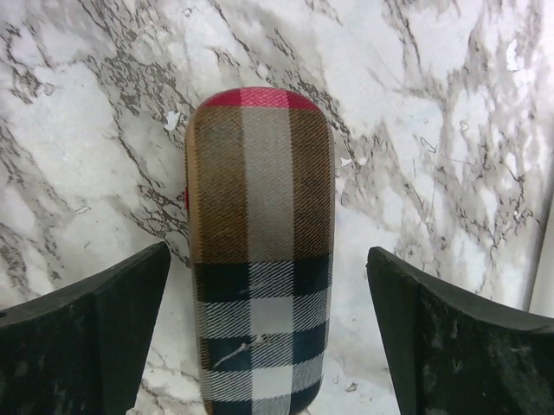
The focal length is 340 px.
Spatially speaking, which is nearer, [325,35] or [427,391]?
[427,391]

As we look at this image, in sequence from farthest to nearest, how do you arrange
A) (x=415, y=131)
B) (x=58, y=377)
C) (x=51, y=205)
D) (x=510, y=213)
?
(x=510, y=213) > (x=415, y=131) > (x=51, y=205) > (x=58, y=377)

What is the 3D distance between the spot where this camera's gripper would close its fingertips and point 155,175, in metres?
0.063

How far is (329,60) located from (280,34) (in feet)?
0.084

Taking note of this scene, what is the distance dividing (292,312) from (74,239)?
10.5cm

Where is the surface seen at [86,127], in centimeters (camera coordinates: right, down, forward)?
(-8.3, -3.6, 14.6)

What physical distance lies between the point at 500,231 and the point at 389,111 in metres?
0.106

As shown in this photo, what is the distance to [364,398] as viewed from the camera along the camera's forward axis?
0.696 feet

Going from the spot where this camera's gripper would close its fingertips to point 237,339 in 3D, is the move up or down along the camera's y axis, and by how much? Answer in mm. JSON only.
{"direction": "down", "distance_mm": 35}

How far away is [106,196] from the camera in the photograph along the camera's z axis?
6.06 inches

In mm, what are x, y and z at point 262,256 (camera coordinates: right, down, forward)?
(-7, 18, 134)

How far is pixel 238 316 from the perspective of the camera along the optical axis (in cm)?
13.8

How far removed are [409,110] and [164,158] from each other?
124 mm

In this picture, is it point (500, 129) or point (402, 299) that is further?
point (500, 129)

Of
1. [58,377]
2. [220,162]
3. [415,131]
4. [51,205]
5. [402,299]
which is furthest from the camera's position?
[415,131]

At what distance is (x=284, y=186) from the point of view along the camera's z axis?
0.426 ft

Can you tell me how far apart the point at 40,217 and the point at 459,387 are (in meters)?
0.169

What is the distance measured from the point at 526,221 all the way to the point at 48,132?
26.1cm

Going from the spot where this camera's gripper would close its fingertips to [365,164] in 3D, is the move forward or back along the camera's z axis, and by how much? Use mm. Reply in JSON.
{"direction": "forward", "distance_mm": 27}

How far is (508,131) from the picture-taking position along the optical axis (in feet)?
0.620

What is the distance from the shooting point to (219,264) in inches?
5.22

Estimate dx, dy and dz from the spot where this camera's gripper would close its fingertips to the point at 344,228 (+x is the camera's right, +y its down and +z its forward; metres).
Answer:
(0.040, -0.009, 0.033)

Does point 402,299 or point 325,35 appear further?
point 325,35

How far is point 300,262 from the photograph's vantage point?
5.43 inches

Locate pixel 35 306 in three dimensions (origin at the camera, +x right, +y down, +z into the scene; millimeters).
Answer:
(-61, 24, 84)

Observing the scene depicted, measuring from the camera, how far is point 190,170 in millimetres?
130

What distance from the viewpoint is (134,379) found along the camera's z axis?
115 mm
